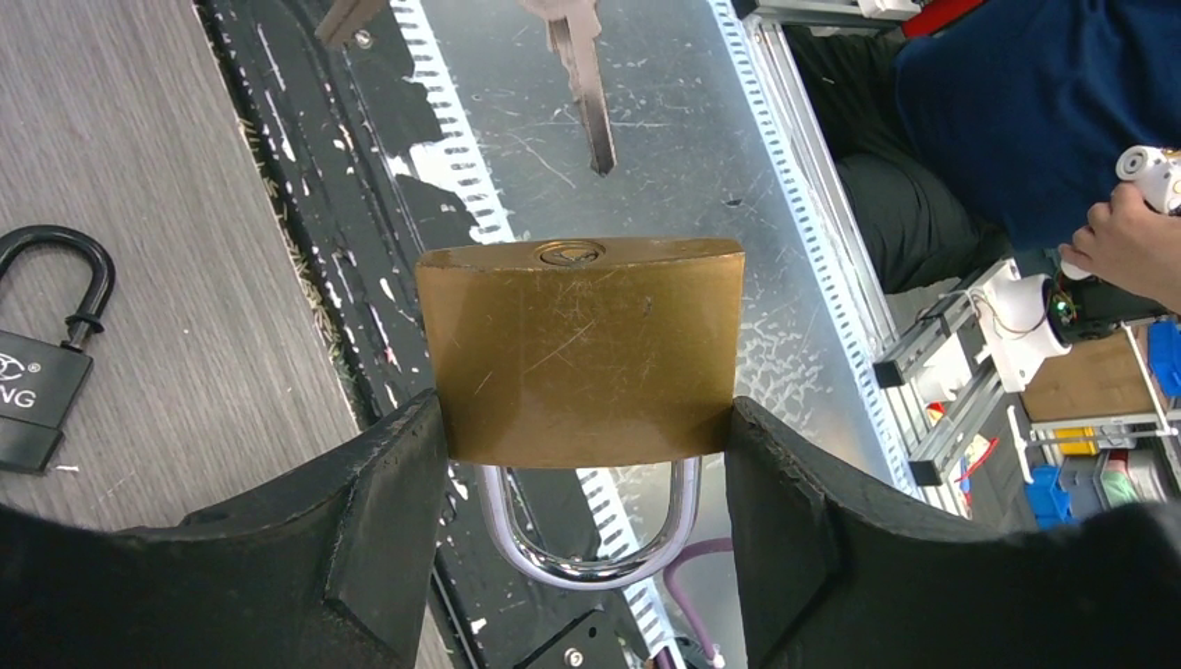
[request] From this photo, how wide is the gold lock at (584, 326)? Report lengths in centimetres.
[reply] 6.5
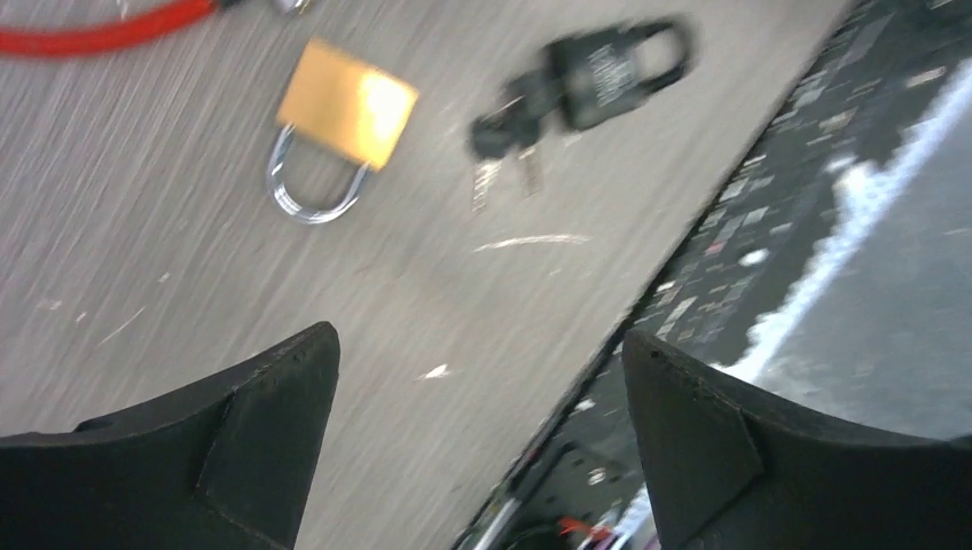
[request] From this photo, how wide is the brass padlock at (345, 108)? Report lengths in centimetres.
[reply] 6.5
